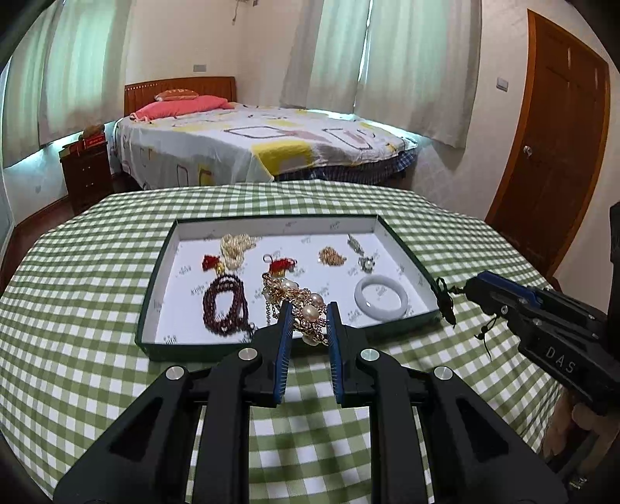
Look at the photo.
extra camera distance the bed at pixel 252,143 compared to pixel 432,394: 543 millimetres
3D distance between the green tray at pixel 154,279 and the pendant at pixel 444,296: 288 millimetres
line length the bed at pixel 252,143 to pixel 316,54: 1652 millimetres
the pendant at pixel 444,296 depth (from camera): 174 millimetres
